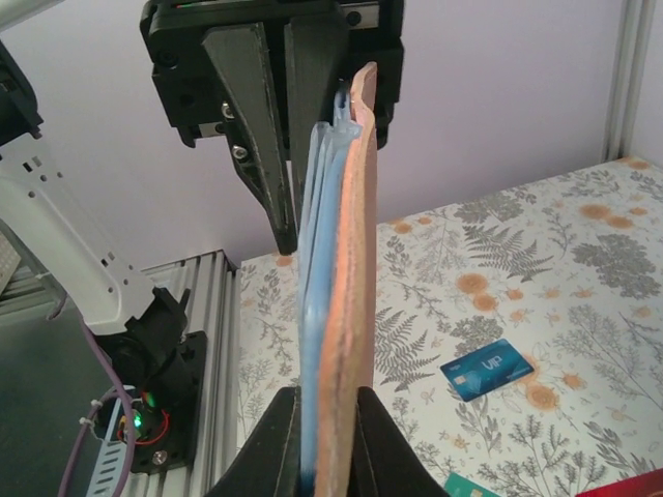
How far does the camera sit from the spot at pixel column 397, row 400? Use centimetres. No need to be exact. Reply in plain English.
Depth: 48 centimeters.
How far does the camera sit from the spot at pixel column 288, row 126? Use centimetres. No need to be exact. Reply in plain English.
Depth: 15 centimeters.
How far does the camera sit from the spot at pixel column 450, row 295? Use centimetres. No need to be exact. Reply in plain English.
Depth: 59 centimeters.
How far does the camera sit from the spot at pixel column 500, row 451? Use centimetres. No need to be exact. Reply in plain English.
Depth: 41 centimeters.
